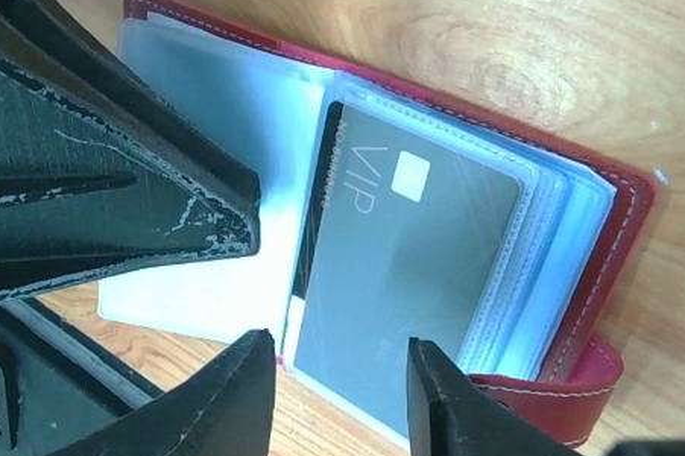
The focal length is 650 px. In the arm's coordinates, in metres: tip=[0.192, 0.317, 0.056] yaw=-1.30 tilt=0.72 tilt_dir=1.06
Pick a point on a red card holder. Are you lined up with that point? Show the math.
Red card holder: at (561, 402)
Going straight down, the gripper lands at: (404, 297)
Offset right in the picture ≈ 0.048 m
Offset up in the picture ≈ -0.004 m
Picture right, in the arm's axes = (cos(yaw), sin(yaw)) = (cos(-1.30), sin(-1.30)) = (0.267, -0.964)
Picture up, in the arm's axes = (-sin(yaw), cos(yaw)) = (0.964, 0.267)
Move = offset right · picture right + offset up · picture up = 0.048 · (0.267, -0.964) + (-0.004) · (0.964, 0.267) = (0.009, -0.047) m
Goal = tip + move = (0.192, 0.317) + (0.009, -0.047) = (0.201, 0.270) m
Length of the move = √(0.009² + (-0.047)²) = 0.048 m
Lined up (within 0.02 m)? 0.048 ≥ 0.02, so no
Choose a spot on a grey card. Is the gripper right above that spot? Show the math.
Grey card: at (416, 204)
Going straight down, the gripper lands at: (404, 297)
Offset right in the picture ≈ 0.003 m
Offset up in the picture ≈ 0.027 m
Picture right, in the arm's axes = (cos(yaw), sin(yaw)) = (cos(-1.30), sin(-1.30)) = (0.267, -0.964)
Picture up, in the arm's axes = (-sin(yaw), cos(yaw)) = (0.964, 0.267)
Move = offset right · picture right + offset up · picture up = 0.003 · (0.267, -0.964) + 0.027 · (0.964, 0.267) = (0.027, 0.004) m
Goal = tip + move = (0.192, 0.317) + (0.027, 0.004) = (0.219, 0.321) m
Length of the move = √(0.027² + 0.004²) = 0.027 m
Lined up (within 0.02 m)? 0.027 ≥ 0.02, so no
